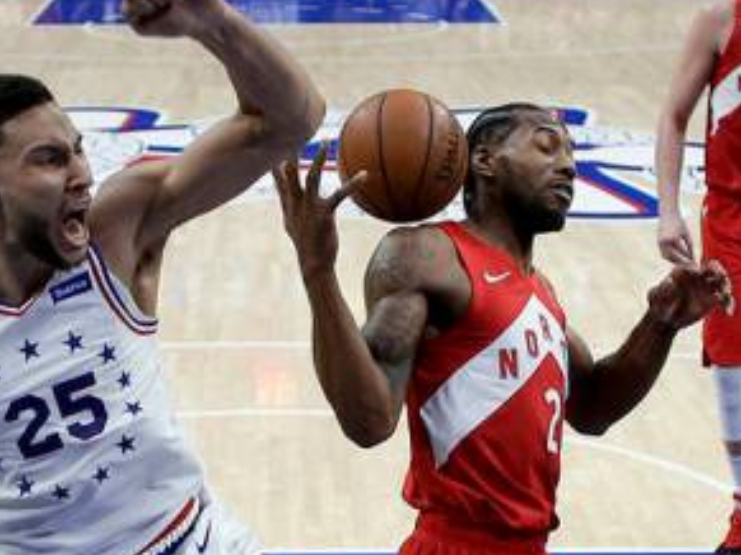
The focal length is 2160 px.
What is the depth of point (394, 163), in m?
4.445
